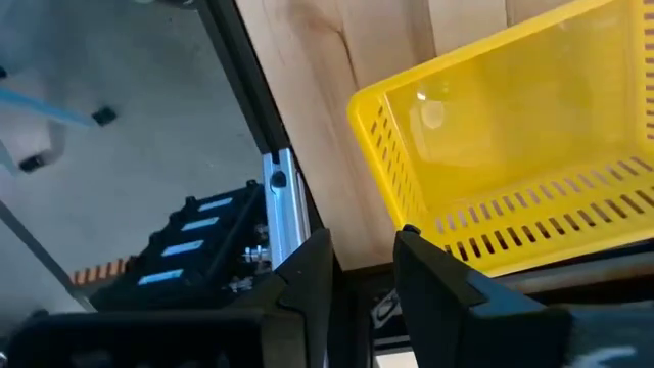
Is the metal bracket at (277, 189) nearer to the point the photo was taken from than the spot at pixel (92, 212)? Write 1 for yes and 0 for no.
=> 1
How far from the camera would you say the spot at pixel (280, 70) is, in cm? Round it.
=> roughly 19cm
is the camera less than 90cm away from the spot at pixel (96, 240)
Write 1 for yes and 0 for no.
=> 0
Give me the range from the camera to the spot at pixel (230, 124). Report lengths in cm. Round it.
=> roughly 93cm
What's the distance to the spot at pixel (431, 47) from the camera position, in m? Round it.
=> roughly 0.18m
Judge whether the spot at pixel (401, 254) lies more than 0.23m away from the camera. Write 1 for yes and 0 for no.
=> 0
